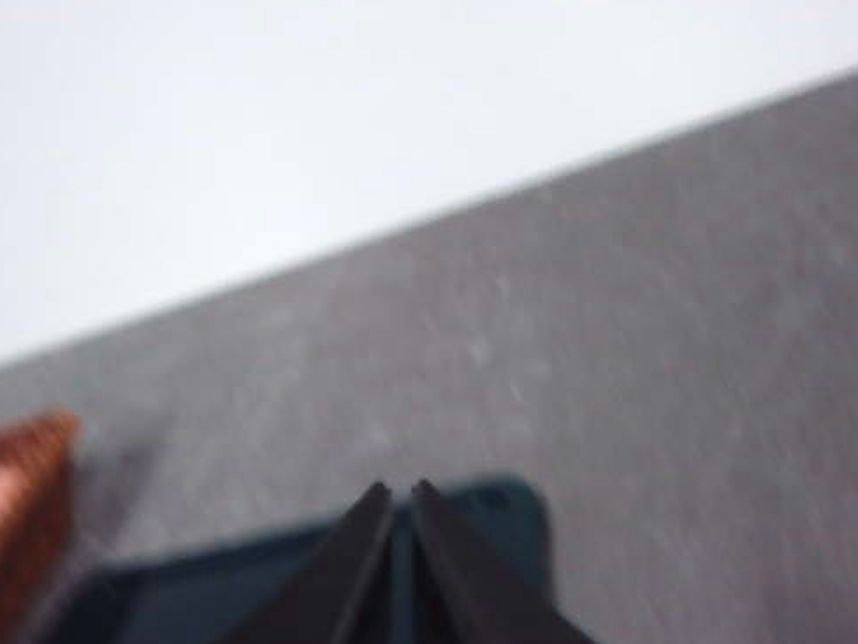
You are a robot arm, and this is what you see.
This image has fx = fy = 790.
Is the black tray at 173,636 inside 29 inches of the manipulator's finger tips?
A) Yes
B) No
A
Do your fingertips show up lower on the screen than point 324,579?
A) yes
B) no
B
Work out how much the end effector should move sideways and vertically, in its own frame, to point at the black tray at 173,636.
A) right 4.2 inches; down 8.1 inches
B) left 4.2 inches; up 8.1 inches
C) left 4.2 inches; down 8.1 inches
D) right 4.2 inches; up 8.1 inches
C
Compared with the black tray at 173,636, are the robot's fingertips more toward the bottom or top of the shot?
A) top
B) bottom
A
